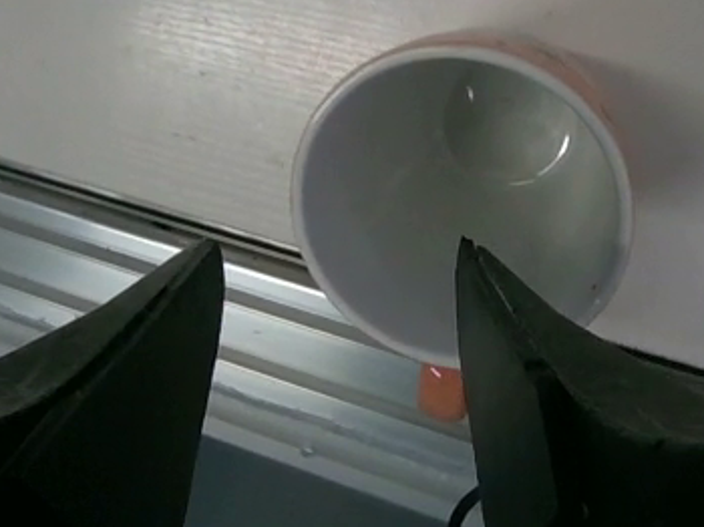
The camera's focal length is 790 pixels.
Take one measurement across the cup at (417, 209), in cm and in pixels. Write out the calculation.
Real size ~ 7.7 cm
Edge pixels: (303, 249), (617, 141)
Size in the image = sqrt((617 - 303)**2 + (249 - 141)**2) = 332 px
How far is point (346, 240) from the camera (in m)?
0.20
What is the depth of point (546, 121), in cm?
27.5
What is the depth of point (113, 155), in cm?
33.6
